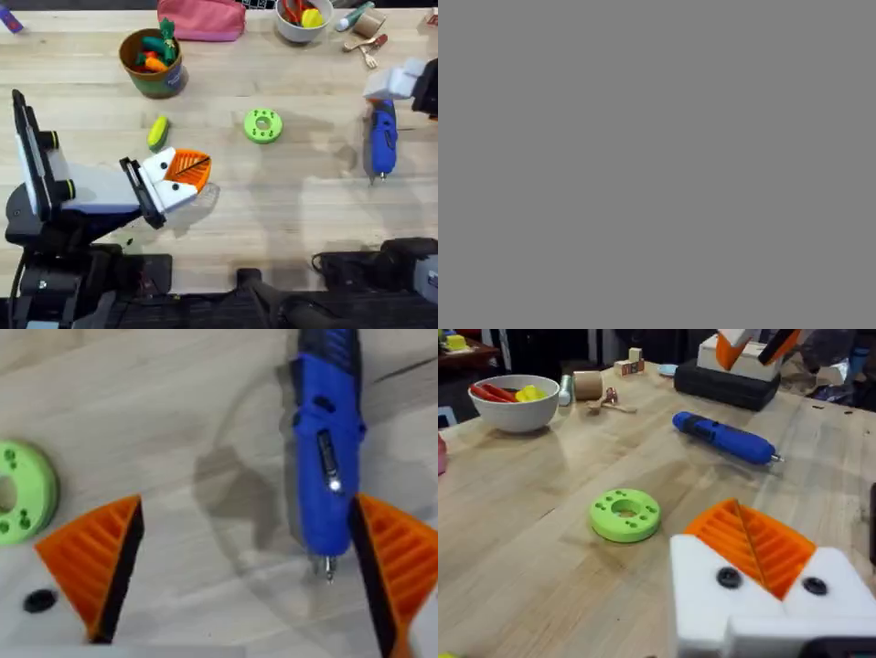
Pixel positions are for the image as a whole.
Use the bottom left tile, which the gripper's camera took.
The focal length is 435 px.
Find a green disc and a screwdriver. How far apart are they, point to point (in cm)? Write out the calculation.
Green disc: at (2, 492), depth ≈ 38.0 cm
Screwdriver: at (328, 419), depth ≈ 31.5 cm
Offset across the image ≈ 27.6 cm
Depth offset = 38.0 − 31.5 = 6.5 cm
Distance = √(offset across the image² + depth offset²) = √(27.6² + 6.5²) = 28.4 cm
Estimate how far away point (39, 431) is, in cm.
37.5
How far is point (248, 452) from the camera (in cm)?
36.3
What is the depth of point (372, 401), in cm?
35.1
